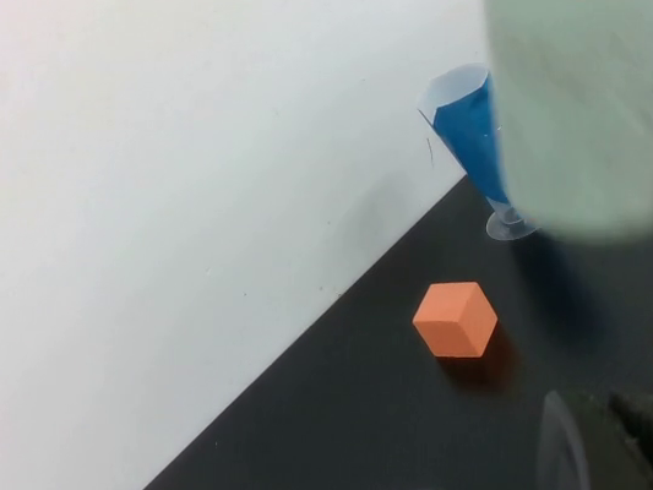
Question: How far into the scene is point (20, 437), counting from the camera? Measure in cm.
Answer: 53.5

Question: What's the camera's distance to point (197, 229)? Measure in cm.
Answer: 58.7

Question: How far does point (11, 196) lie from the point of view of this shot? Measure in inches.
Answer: 19.9

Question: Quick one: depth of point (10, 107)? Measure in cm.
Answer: 49.8

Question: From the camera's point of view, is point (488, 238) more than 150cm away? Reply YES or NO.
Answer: NO

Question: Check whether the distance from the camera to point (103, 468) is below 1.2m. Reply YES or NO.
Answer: YES

